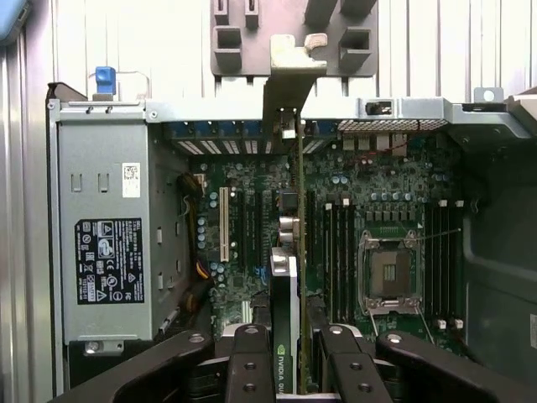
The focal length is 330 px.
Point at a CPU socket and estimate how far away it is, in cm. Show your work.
Position in the image: (388, 266)
Edges: (388, 238), (390, 312)
Size in pixels = √((390 − 388)² + (312 − 238)²) = 74 px
Physical size ≈ 8.7 cm
Depth = focal length × physical size ÷ size in pixels = 330 × 8.7 ÷ 74 = 38.8 cm
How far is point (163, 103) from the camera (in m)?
0.239
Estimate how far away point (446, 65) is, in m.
0.417
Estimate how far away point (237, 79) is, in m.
0.409
